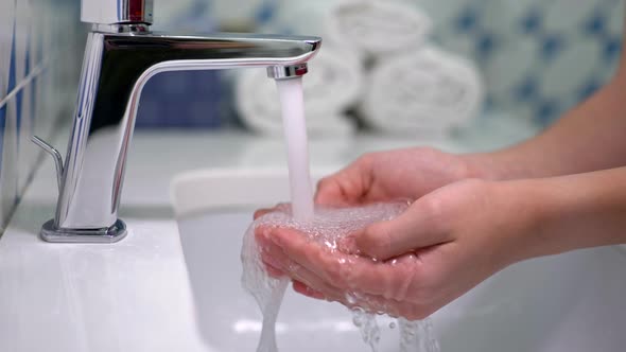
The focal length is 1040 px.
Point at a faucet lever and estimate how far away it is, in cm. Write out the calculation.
Location: (53, 155)
Edge pixels: (36, 136), (59, 192)
Span in the image = sqrt((59 - 36)^2 + (192 - 136)^2) = 61 px
Actual span: about 4.0 cm
Distance from the camera = focal length * actual span / span in the image = 1040 * 4.0 / 61 = 68.2 cm
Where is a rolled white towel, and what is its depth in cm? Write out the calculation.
Location: (421, 93)
Edge pixels: (361, 103), (481, 83)
Span in the image = sqrt((481 - 361)^2 + (103 - 83)^2) = 122 px
Actual span: about 12.4 cm
Distance from the camera = focal length * actual span / span in the image = 1040 * 12.4 / 122 = 105.7 cm
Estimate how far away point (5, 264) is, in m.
0.632
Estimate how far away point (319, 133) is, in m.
1.045
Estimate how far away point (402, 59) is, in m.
1.058
